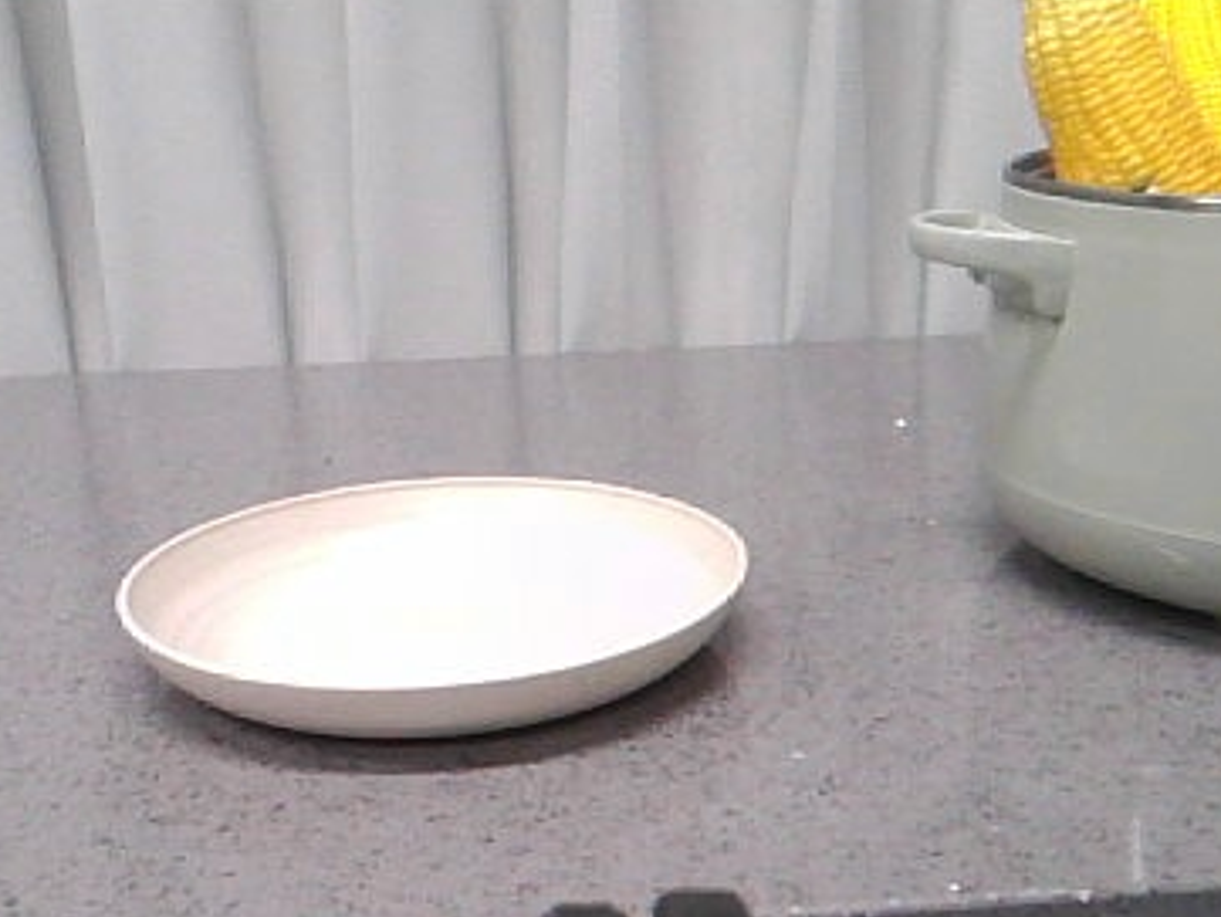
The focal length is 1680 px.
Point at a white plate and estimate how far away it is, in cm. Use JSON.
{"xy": [407, 607], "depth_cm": 56.0}
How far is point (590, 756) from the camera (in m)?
0.464
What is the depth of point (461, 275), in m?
0.969
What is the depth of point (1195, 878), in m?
0.393
